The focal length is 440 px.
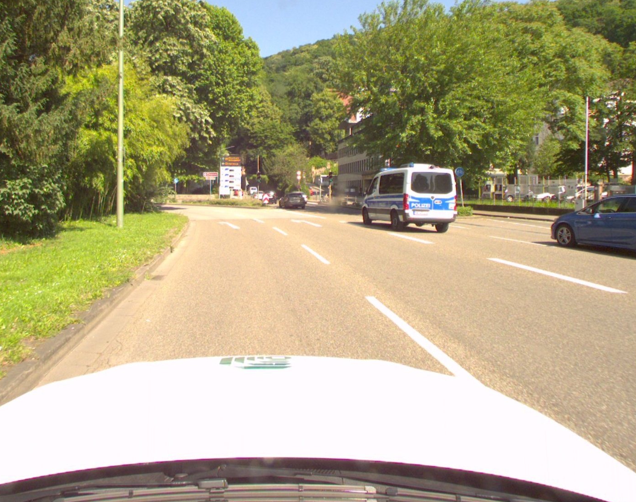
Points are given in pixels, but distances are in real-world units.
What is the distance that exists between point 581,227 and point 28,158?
49.3ft

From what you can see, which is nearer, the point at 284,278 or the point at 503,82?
the point at 284,278

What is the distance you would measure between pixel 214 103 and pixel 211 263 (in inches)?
2058

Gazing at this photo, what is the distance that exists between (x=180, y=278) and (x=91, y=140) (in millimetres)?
10558

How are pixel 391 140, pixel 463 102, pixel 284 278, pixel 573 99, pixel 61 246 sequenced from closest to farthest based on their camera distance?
pixel 284 278 < pixel 61 246 < pixel 463 102 < pixel 391 140 < pixel 573 99

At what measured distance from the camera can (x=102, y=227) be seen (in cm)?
1396

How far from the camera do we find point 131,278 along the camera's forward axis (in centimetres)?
659

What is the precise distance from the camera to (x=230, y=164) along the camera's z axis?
44.6m

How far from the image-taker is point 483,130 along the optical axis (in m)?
28.0

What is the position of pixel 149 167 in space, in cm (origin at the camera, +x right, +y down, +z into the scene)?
(-900, -428, 2193)

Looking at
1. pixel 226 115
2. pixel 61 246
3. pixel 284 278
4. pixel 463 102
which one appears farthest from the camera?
pixel 226 115

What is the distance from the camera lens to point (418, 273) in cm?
836

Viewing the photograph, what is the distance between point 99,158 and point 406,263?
468 inches

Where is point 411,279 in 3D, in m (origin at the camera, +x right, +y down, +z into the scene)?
(1.46, 0.42, 7.71)

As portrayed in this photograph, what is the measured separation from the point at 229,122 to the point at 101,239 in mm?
50642

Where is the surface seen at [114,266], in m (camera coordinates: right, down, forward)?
(-3.61, 0.28, 7.41)

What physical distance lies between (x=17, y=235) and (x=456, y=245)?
36.8ft

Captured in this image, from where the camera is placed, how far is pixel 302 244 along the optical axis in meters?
12.3

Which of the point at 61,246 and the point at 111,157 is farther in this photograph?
the point at 111,157

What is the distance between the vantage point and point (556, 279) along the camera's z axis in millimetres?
8024

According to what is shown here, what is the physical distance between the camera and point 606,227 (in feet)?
40.9

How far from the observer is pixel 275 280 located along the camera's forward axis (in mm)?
7503

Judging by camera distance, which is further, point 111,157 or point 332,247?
point 111,157
